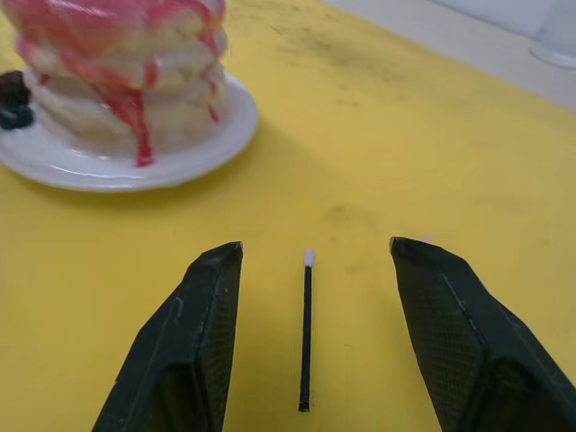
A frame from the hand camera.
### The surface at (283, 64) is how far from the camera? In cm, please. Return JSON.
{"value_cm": 26.3}

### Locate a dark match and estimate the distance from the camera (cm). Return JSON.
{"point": [306, 332], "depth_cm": 11.3}

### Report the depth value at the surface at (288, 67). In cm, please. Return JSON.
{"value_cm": 26.1}

